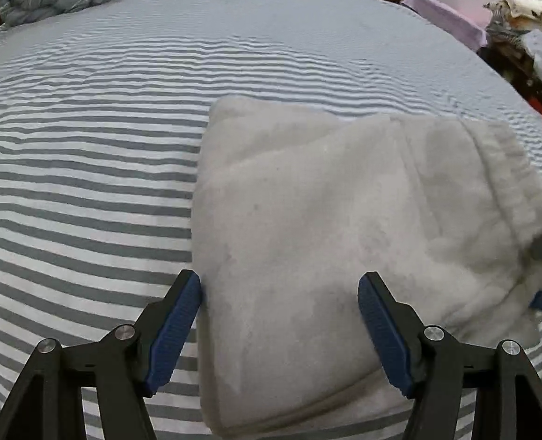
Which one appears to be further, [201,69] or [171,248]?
[201,69]

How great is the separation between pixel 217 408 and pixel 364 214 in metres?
0.12

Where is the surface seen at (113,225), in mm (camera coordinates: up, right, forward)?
(-5, -113, 184)

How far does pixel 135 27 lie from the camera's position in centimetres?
42.2

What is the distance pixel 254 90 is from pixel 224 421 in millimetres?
309

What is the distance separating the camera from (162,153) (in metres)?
0.23

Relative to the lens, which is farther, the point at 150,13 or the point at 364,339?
the point at 150,13

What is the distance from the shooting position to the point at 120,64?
321 mm

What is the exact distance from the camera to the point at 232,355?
4.12 inches

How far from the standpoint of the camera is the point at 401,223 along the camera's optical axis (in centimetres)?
14.5

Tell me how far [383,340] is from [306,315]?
0.122ft

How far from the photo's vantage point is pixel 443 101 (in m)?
0.38

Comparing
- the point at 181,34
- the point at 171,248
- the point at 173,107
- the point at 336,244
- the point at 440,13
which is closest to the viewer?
the point at 336,244

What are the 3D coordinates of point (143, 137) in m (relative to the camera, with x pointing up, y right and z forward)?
(0.074, -0.118, 0.237)

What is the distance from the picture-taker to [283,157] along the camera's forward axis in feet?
0.53

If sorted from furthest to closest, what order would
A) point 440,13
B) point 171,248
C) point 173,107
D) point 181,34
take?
point 440,13
point 181,34
point 173,107
point 171,248

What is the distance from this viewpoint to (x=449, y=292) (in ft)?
0.41

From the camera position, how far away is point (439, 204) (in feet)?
0.50

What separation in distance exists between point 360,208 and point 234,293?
0.254 feet

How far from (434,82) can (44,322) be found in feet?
2.03

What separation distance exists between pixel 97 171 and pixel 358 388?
241 mm

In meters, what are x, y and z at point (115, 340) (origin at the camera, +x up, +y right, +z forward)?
(-0.036, -0.045, 0.069)

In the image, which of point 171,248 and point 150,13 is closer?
point 171,248
